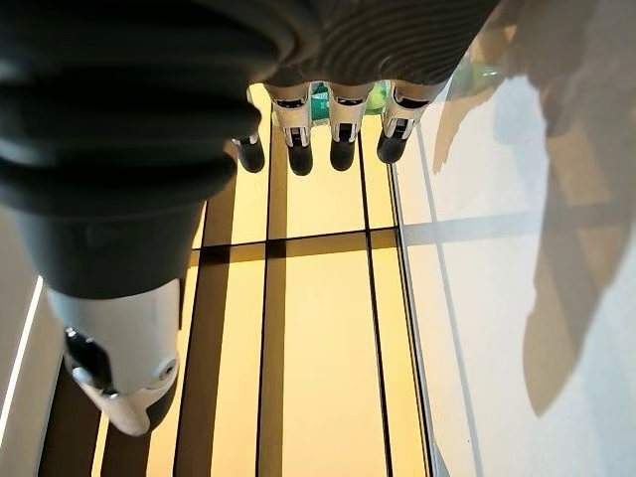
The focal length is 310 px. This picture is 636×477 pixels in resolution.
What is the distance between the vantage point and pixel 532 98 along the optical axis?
0.436ft

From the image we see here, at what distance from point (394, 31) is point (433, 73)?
0.92 inches

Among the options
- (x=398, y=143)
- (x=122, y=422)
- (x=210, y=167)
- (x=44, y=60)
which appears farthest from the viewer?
(x=398, y=143)

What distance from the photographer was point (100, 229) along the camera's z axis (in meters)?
0.061

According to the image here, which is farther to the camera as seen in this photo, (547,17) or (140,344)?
(547,17)

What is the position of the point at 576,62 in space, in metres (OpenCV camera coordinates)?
(0.091, -0.064, 0.103)

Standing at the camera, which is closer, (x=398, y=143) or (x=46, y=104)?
(x=46, y=104)

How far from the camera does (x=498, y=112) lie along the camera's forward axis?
16.5 centimetres

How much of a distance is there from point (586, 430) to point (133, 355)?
15.7 centimetres

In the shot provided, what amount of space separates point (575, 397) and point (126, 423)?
0.160m

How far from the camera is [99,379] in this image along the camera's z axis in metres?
0.081

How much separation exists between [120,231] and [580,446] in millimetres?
173

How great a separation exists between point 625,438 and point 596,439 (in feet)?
0.059

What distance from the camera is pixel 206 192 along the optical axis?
0.067 m

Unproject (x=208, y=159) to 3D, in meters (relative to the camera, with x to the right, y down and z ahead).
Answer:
(-0.020, -0.019, 0.065)

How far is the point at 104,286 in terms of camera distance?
0.225 ft

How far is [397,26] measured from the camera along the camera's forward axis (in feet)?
0.242

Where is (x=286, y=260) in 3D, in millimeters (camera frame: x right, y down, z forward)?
(-38, 17, 727)

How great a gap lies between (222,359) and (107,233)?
27.10 inches

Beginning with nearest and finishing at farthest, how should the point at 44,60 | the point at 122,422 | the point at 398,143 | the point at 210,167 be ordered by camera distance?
the point at 44,60
the point at 210,167
the point at 122,422
the point at 398,143

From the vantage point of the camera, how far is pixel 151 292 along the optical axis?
0.243 ft

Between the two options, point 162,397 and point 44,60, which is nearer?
point 44,60

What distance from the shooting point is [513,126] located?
151 millimetres
